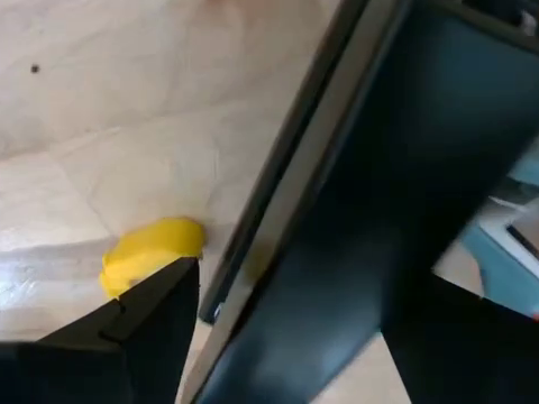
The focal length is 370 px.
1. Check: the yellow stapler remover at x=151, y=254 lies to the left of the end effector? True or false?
true
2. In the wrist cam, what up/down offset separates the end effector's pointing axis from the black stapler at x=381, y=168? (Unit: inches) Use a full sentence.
In the gripper's frame, the black stapler at x=381, y=168's up/down displacement from the approach line is 1.6 inches up.
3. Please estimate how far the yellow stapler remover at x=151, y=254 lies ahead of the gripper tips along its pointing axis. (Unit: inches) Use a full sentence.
The along-axis distance from the fingertips to the yellow stapler remover at x=151, y=254 works out to 0.8 inches.
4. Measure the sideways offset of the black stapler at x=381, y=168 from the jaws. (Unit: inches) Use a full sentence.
The left/right displacement of the black stapler at x=381, y=168 relative to the tool tip is 0.4 inches right.
